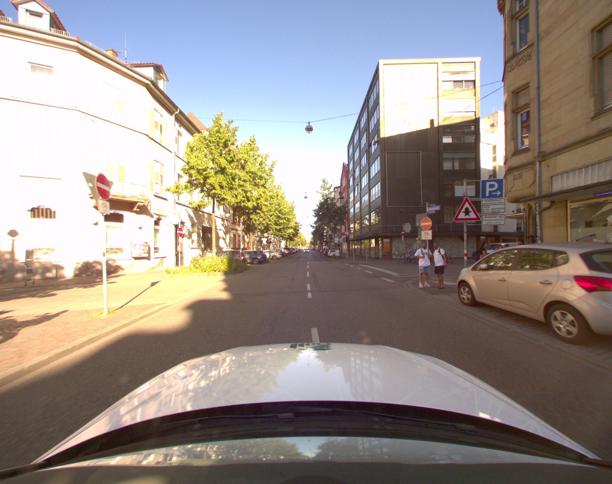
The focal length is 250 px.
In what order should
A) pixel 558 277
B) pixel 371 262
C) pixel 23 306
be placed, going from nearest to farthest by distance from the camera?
pixel 558 277 < pixel 23 306 < pixel 371 262

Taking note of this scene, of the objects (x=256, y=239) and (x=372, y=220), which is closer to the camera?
(x=372, y=220)

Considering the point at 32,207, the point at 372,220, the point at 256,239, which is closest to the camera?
the point at 32,207

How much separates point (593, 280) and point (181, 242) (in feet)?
81.4

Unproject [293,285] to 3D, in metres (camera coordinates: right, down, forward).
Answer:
(-0.51, 1.76, 10.46)

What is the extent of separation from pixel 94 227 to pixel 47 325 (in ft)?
42.6

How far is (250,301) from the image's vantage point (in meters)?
7.41

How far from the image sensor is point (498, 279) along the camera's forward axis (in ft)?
18.1

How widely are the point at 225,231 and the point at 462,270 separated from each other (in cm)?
3126

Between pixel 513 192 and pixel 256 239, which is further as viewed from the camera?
pixel 256 239

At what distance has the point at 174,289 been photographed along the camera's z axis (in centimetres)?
969

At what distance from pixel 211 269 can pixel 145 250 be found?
5237mm

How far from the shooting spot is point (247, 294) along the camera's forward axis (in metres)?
8.40

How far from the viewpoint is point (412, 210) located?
95.7ft

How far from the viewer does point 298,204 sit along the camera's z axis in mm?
44266

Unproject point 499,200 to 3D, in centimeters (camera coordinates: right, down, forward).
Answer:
(588, -123, 768)

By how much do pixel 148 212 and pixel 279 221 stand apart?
25.3m

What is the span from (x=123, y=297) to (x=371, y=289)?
8354mm

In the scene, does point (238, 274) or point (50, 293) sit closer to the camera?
point (50, 293)

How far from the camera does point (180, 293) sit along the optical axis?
8834mm

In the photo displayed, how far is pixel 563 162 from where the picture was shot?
8.30 metres

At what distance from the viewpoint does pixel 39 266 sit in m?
13.8

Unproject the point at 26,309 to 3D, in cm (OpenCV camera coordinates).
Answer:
(-745, 178, 674)
